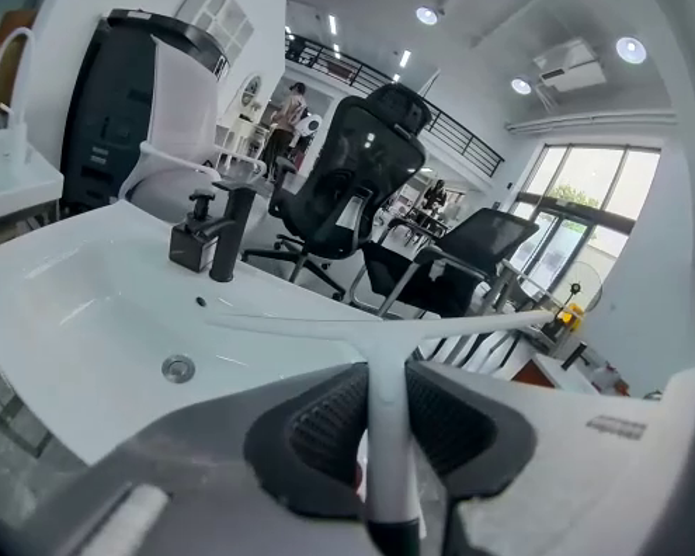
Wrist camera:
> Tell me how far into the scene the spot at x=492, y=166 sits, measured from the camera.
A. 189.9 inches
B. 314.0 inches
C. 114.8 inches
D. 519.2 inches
A
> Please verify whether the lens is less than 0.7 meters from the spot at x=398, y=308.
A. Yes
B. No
B
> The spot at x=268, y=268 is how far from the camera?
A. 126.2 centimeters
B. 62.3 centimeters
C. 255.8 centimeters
A
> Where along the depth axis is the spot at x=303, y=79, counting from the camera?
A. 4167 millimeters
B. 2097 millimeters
A
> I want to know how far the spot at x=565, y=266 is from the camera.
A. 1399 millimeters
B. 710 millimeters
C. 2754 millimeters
C
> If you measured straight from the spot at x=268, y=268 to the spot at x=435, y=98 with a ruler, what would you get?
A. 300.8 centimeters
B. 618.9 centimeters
B
